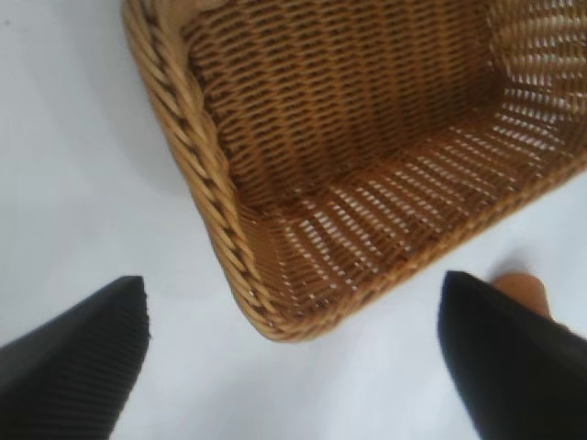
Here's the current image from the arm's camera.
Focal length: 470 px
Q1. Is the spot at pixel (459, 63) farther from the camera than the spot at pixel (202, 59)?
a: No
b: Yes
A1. b: Yes

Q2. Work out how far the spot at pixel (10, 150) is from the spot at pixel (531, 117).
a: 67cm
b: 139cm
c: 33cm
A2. c: 33cm

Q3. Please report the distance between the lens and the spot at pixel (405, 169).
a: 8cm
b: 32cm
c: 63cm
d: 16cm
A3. b: 32cm

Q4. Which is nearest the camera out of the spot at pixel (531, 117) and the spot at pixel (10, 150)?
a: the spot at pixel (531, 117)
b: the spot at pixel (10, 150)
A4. b: the spot at pixel (10, 150)

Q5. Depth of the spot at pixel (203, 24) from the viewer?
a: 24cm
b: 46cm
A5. a: 24cm

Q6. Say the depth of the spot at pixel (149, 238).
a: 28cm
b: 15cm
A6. a: 28cm

